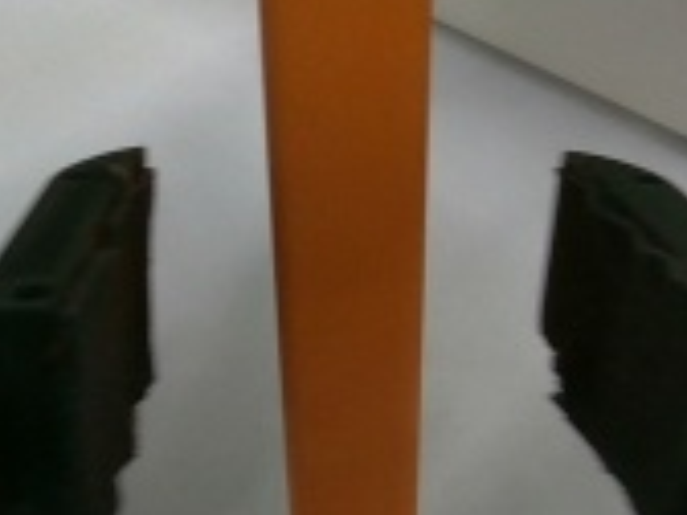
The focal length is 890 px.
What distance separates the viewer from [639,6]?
0.27 meters

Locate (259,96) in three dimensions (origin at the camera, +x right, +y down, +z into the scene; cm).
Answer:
(-2.8, -5.3, 28.6)

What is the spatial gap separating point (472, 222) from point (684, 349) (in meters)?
0.18

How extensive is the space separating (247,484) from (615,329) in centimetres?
12.2

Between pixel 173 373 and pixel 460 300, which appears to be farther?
pixel 460 300

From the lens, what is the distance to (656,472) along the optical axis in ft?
0.28

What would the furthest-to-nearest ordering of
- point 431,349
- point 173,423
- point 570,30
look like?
point 570,30
point 431,349
point 173,423

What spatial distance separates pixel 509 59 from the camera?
0.31 m

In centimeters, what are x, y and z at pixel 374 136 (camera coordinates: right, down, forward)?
(0.3, -1.1, 7.7)

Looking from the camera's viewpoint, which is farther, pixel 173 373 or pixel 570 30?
pixel 570 30

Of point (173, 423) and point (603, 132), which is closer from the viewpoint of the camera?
point (173, 423)

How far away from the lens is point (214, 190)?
0.839 ft

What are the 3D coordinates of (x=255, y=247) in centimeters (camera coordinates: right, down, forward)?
(-2.5, -0.3, 24.3)

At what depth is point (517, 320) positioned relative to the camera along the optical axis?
0.24 metres

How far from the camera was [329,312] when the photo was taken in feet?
0.28

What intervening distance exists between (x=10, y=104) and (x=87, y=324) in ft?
0.72

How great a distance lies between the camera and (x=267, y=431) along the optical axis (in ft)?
0.68

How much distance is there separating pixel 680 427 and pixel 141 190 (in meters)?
0.06

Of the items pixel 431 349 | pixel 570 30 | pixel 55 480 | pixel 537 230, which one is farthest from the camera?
pixel 570 30

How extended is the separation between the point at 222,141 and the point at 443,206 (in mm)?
70

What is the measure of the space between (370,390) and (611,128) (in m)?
0.23

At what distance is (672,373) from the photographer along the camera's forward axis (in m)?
0.08

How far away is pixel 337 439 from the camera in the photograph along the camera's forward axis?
92 mm
